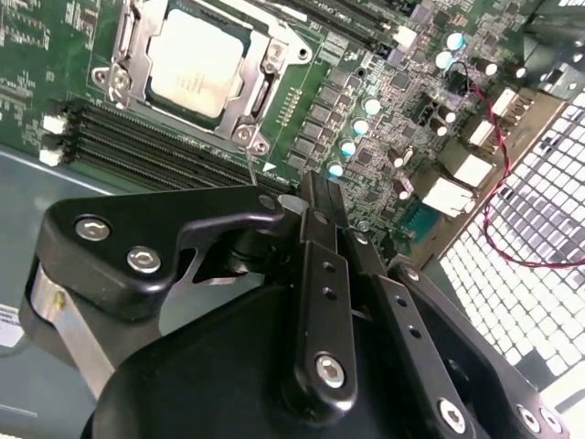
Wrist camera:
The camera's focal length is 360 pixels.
I need to know: is the spot at pixel 367,81 over 300 mm from the camera? True or false? False
What's the depth to the spot at pixel 401,405 (mm)? Roughly is fine. Tell me briefly. Approximately 68 mm.
i need the depth for the spot at pixel 548,173
Report lengths in mm. Roughly is fine. Tell me briefly. Its depth is about 158 mm.
What is the distance between the camera and the spot at pixel 370,166 (mm)? Roughly is fine. Tell me briefly. Depth: 218 mm.
Depth estimate for the spot at pixel 440,186, please. Report lengths in mm. Roughly is fine. Tell me briefly. About 192 mm.
Which sits in front relative to the camera, the spot at pixel 504,351 or the spot at pixel 196,221? Tell me briefly. Pretty sure it's the spot at pixel 196,221.
The spot at pixel 196,221 and the spot at pixel 504,351: distance (mm)? Roughly is fine. Tell me briefly. Approximately 135 mm.
